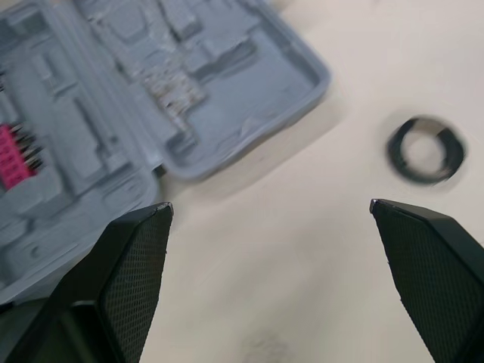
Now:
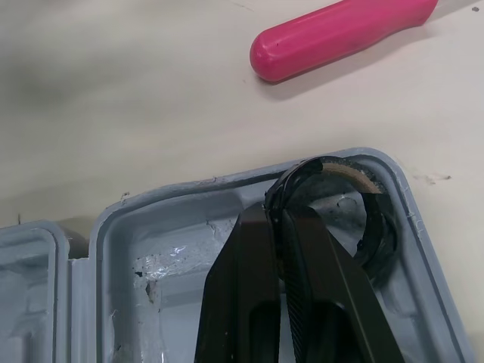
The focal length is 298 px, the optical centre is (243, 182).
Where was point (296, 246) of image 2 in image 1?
on the gripper
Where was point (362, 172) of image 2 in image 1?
out of view
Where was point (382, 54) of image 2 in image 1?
out of view
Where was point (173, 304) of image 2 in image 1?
[113, 22]
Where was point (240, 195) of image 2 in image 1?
out of view
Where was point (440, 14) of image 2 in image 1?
out of view
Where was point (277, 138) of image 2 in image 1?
out of view
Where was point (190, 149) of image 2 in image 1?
out of view
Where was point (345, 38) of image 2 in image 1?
out of view
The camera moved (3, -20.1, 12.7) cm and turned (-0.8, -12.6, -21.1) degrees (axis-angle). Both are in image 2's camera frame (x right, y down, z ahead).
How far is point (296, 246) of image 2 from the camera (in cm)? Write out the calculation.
Match in image 1: it moves with the camera, so can't triangulate
Depth by eye ≈ 7.1 cm
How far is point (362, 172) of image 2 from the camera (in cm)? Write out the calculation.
Match in image 1: out of view, so can't triangulate
Depth by eye ≈ 9.9 cm
